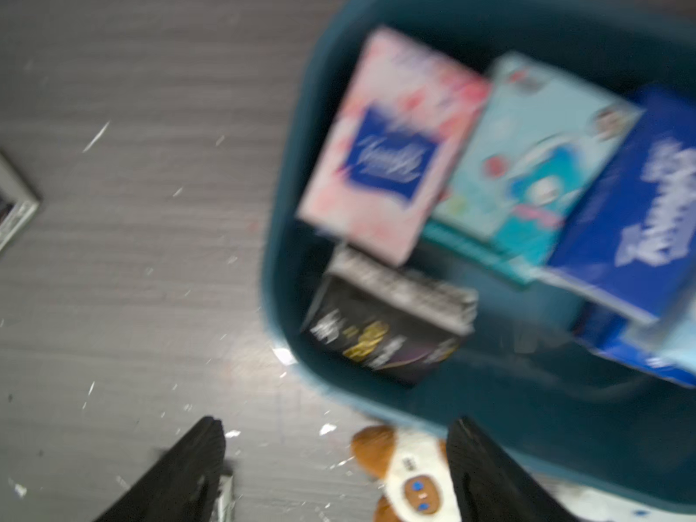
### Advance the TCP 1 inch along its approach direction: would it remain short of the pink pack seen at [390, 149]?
yep

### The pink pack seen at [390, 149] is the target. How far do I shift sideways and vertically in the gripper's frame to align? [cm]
1.7 centimeters right; 7.3 centimeters up

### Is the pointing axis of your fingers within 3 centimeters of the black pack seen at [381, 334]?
yep

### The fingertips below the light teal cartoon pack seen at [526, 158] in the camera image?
yep

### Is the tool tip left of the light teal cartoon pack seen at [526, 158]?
yep

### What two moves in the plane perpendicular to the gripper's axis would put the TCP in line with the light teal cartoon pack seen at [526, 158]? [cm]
6.8 centimeters right; 7.1 centimeters up

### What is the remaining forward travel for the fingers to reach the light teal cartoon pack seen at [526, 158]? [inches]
2.1 inches

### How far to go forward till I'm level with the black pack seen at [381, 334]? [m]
0.038 meters

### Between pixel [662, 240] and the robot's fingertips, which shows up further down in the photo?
the robot's fingertips

